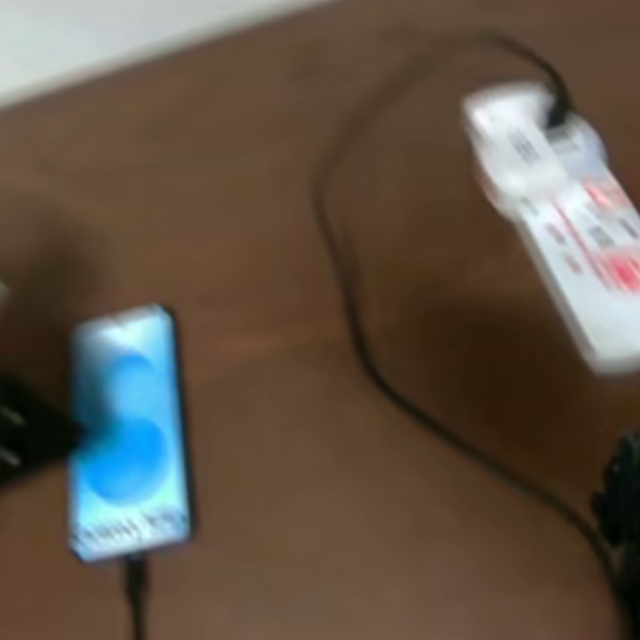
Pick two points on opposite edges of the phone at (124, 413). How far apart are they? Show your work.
Actual span ≈ 16.3 cm
Endpoints: (120, 314), (131, 552)
Apparent span = √((131 - 120)² + (552 - 314)²) = 238 px
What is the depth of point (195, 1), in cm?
61.9
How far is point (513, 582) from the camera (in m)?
0.339
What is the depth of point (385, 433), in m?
0.398
